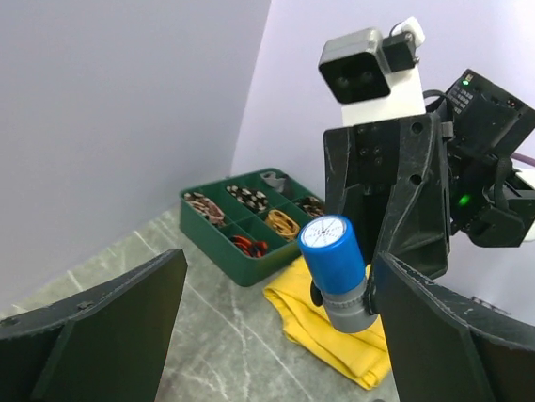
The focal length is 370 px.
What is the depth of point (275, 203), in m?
0.877
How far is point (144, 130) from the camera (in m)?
0.641
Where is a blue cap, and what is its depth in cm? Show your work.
Position in the image: (327, 242)
Endpoints: (319, 217), (344, 293)
Size in the image = sqrt((344 - 319)**2 + (293 - 217)**2) = 80 px
Physical size ~ 3.9 cm
Distance from the camera = focal length * physical size / size in the image = 370 * 3.9 / 80 = 18.0 cm
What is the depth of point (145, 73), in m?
0.581
